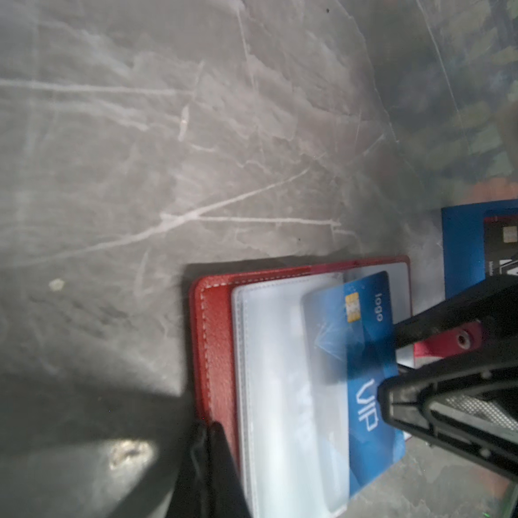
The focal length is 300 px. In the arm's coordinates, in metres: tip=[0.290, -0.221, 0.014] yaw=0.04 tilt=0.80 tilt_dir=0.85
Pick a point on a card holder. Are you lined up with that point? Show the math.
Card holder: pixel (215, 332)
Where the gripper would land if lowered vertically: (209, 430)
Gap right in the image ≈ -0.001 m
Gap up in the image ≈ 0.030 m
Image right, in the arm's axes = (cos(yaw), sin(yaw)) = (cos(0.04), sin(0.04)) = (0.999, 0.040)
Image up, in the arm's axes = (-sin(yaw), cos(yaw)) = (-0.040, 0.999)
Move = gap right × image right + gap up × image up = -0.001 × (0.999, 0.040) + 0.030 × (-0.040, 0.999) = (-0.002, 0.030) m
Target = tip + move = (0.290, -0.221) + (-0.002, 0.030) = (0.288, -0.191) m
Distance to move = √((-0.002)² + 0.030²) = 0.030 m
Lined up (within 0.02 m)? 0.030 ≥ 0.02, so no
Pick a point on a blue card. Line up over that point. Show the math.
Blue card: pixel (368, 369)
Where the gripper would land if lowered vertically: (209, 430)
Gap right in the image ≈ 0.083 m
Gap up in the image ≈ 0.009 m
Image right, in the arm's axes = (cos(yaw), sin(yaw)) = (cos(0.04), sin(0.04)) = (0.999, 0.040)
Image up, in the arm's axes = (-sin(yaw), cos(yaw)) = (-0.040, 0.999)
Move = gap right × image right + gap up × image up = 0.083 × (0.999, 0.040) + 0.009 × (-0.040, 0.999) = (0.083, 0.012) m
Target = tip + move = (0.290, -0.221) + (0.083, 0.012) = (0.373, -0.209) m
Distance to move = √(0.083² + 0.012²) = 0.084 m
Already lined up (within 0.02 m)? 0.084 ≥ 0.02, so no
